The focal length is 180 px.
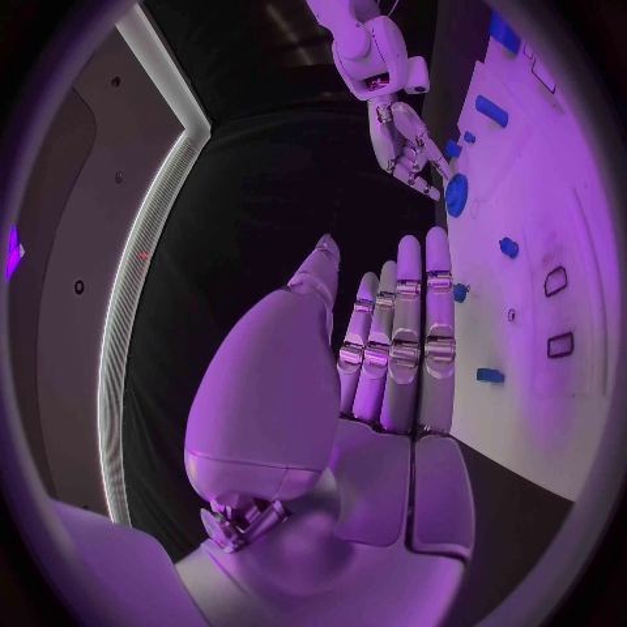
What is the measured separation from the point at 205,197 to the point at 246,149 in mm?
345

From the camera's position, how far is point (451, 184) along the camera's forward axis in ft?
0.69

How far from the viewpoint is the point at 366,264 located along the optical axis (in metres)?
0.60

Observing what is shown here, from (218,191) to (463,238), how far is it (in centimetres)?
112.0

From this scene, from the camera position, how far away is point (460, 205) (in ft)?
0.67

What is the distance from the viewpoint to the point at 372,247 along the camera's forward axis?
60.6 cm

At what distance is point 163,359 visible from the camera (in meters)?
0.72

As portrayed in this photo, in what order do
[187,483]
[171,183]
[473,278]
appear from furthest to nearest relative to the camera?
[171,183], [187,483], [473,278]

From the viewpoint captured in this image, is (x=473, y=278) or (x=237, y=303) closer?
(x=473, y=278)

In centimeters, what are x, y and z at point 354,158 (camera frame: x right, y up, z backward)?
(17.4, 57.2, -69.2)

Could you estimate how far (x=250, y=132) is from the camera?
90.7 cm

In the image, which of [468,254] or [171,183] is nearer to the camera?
[468,254]

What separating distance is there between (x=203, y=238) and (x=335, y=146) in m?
0.77

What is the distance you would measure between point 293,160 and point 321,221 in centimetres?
36.6

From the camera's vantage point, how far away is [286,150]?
78.3 cm

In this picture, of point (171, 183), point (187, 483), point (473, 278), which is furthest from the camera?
point (171, 183)

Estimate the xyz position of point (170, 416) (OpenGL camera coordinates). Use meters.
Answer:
(-0.748, -0.419, -0.662)

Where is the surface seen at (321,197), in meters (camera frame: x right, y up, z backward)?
(0.021, 0.386, -0.683)

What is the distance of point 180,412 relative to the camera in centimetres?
65.4

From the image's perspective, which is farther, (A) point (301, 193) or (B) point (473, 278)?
(A) point (301, 193)

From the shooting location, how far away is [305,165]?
0.74m

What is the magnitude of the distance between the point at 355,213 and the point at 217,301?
0.65 meters

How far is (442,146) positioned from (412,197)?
1.214ft
